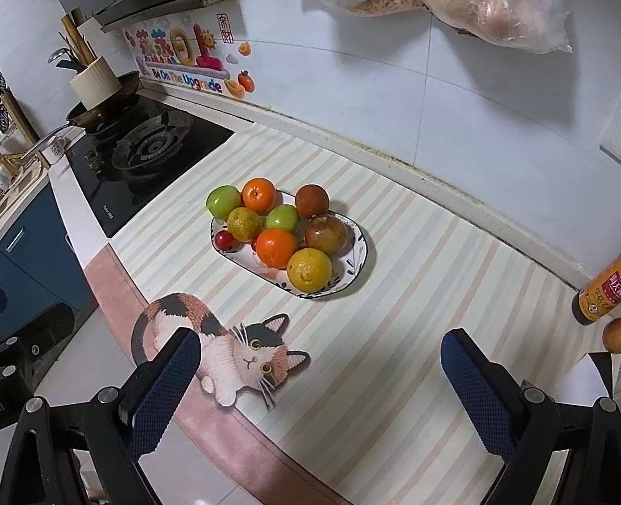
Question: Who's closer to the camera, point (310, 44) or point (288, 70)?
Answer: Point (310, 44)

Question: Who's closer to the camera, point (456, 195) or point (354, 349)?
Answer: Point (354, 349)

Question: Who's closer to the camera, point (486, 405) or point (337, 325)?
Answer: Point (486, 405)

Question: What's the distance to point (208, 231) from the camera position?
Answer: 0.542 m

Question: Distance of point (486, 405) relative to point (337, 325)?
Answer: 0.352 m

